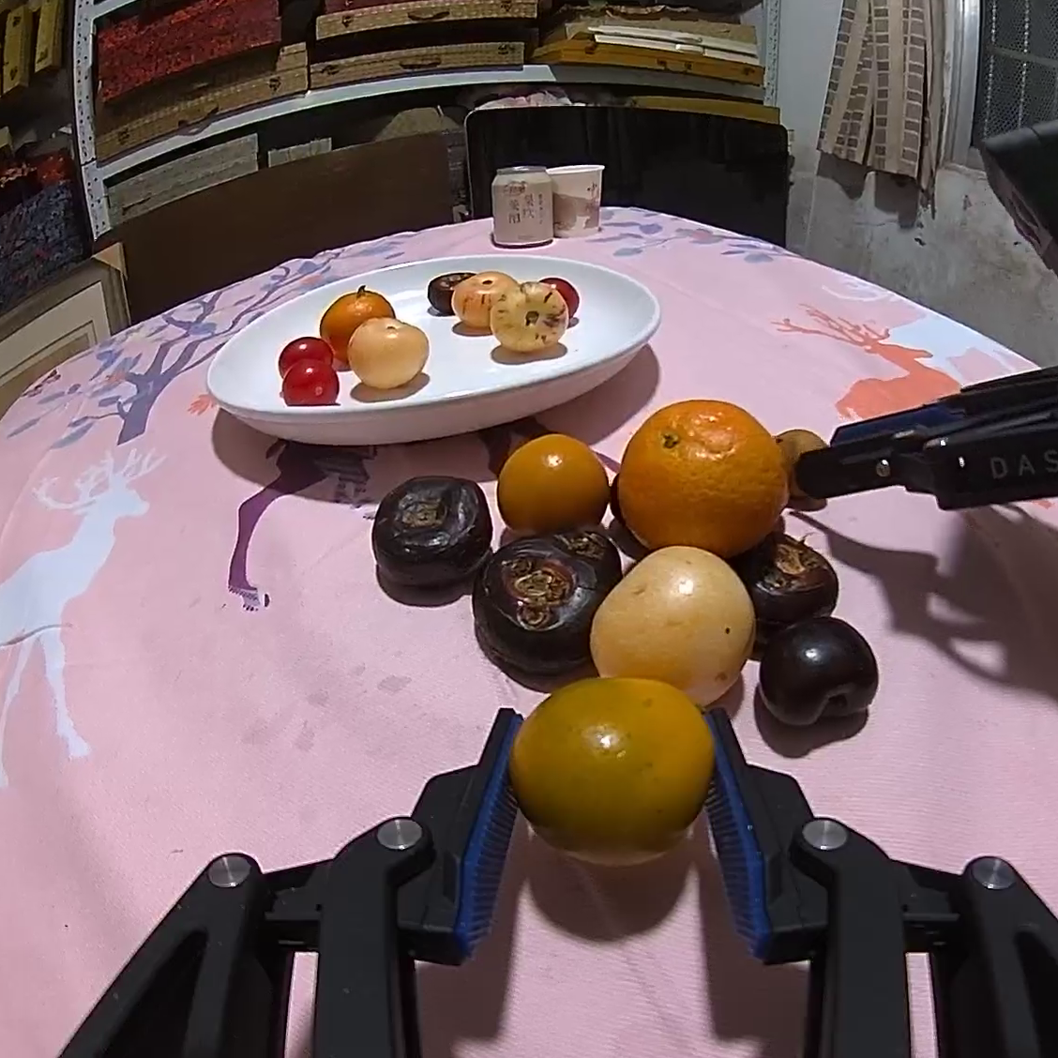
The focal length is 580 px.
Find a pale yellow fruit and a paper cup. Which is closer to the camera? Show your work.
Pale yellow fruit: pixel (677, 620), depth ≈ 12.9 cm
Paper cup: pixel (573, 184), depth ≈ 52.1 cm
Compare the depths: 12.9 < 52.1
Answer: pale yellow fruit
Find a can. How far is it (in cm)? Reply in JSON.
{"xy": [521, 188], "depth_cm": 48.9}
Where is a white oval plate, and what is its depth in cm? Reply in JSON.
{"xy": [469, 370], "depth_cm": 28.4}
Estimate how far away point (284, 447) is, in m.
0.246
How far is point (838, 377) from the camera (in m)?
0.307
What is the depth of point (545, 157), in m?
1.112
